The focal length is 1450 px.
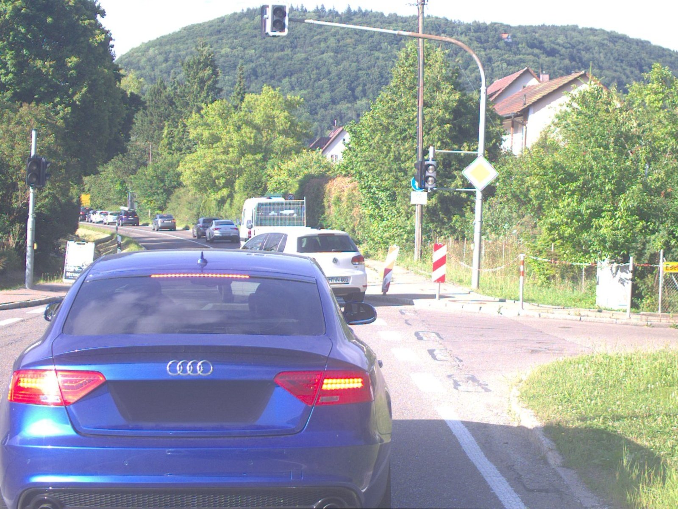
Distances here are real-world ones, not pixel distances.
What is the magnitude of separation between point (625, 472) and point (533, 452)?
1.40 metres

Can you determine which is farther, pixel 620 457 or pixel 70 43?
pixel 70 43

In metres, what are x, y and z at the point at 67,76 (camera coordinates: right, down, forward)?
(-13.19, -8.58, 70.70)

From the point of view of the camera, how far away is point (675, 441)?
10031 millimetres

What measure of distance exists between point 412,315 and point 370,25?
9775mm

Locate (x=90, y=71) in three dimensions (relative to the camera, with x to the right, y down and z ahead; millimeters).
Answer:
(-12254, -8926, 71727)

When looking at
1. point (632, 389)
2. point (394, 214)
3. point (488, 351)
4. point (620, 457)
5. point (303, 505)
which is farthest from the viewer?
point (394, 214)

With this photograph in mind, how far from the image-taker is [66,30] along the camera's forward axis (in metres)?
72.0

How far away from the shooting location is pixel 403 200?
57.8 m

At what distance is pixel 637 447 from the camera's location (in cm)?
980

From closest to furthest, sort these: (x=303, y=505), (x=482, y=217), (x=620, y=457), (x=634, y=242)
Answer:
(x=303, y=505), (x=620, y=457), (x=634, y=242), (x=482, y=217)

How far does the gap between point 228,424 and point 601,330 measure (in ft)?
59.9

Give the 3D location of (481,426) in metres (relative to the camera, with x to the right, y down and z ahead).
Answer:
(1.11, 1.33, 11.31)

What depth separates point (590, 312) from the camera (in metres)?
26.8

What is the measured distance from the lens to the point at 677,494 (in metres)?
7.89

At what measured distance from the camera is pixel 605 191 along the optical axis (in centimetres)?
3001

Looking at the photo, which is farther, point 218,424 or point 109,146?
point 109,146

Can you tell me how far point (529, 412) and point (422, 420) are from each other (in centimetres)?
85

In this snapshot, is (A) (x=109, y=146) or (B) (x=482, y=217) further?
(A) (x=109, y=146)

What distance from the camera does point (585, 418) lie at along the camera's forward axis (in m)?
10.8

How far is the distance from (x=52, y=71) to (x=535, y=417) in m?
62.1

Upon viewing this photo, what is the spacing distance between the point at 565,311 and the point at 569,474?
18078 mm

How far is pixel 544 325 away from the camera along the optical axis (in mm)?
24460
